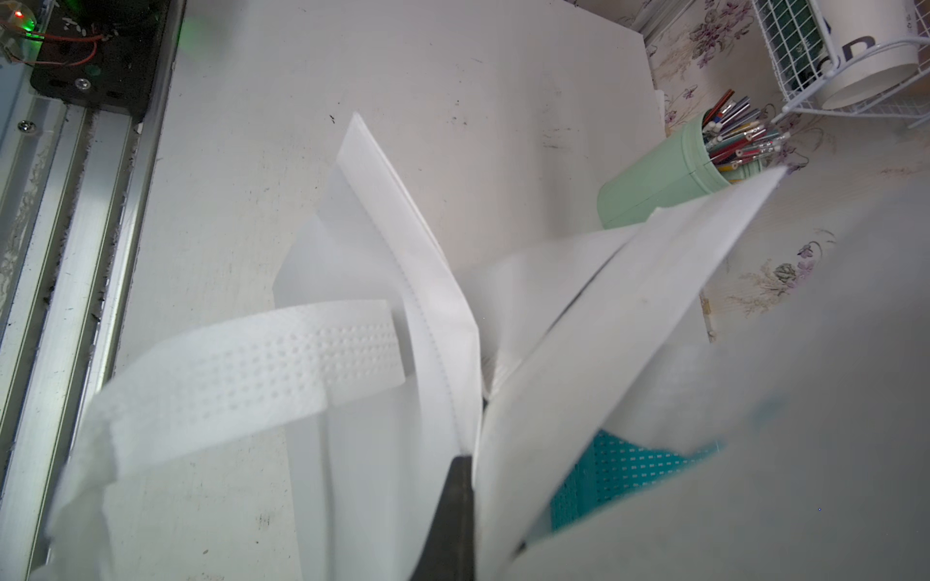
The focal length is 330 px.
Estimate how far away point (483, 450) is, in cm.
8.3
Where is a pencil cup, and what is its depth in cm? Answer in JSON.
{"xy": [673, 176], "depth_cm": 37.8}
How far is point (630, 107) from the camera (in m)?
0.58
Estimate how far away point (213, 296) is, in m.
0.29
